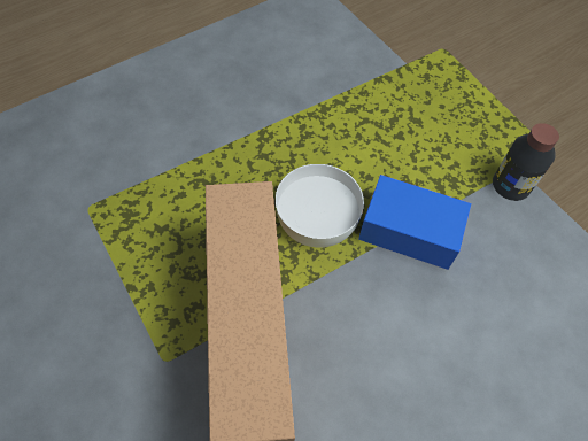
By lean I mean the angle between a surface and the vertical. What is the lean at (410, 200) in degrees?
90
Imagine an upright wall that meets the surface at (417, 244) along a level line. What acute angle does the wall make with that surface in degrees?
1
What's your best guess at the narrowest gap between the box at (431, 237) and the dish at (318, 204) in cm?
0.5
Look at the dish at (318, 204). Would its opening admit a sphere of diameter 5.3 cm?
yes
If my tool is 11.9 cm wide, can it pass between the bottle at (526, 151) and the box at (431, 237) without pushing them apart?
no
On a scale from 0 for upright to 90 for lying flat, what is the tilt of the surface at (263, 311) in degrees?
90
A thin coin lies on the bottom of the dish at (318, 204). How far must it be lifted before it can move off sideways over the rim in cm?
2.1
